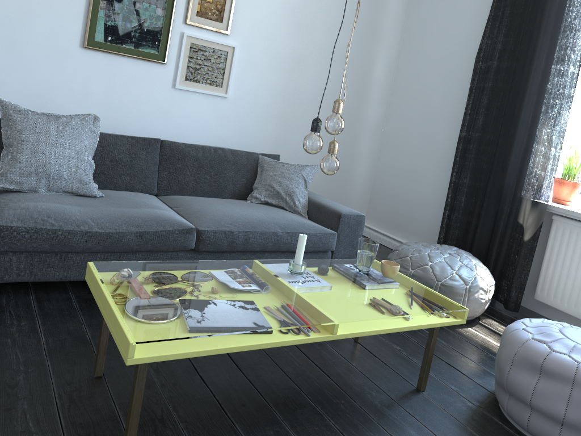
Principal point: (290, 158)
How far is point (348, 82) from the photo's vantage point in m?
4.47

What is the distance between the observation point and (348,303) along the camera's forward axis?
10604 millimetres

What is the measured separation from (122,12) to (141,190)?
1.21 metres

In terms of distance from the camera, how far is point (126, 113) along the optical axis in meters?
3.50

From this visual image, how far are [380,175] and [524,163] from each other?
1.54m

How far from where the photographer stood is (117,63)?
341 cm

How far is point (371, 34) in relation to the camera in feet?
14.8

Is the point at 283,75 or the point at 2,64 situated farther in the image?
the point at 283,75

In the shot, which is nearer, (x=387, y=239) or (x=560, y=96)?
(x=560, y=96)

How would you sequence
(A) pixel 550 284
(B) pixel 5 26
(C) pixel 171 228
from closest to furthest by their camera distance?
(C) pixel 171 228 < (B) pixel 5 26 < (A) pixel 550 284

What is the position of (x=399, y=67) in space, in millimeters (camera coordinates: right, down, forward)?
(1026, -850, 4694)

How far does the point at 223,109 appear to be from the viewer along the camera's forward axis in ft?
12.7

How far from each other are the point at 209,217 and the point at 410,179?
2206 millimetres

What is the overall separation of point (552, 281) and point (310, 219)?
166 cm

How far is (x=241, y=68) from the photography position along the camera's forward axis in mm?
3904

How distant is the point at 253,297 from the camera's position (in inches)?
430

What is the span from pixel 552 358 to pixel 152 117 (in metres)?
2.83

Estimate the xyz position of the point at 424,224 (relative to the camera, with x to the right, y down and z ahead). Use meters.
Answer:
(1.14, 0.56, 4.26)

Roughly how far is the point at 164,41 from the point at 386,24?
2092 mm

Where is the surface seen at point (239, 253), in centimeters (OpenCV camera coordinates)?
(-29, 54, 285)

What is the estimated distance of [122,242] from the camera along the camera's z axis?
244 cm

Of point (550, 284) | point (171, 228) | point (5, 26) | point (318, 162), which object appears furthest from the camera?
point (318, 162)
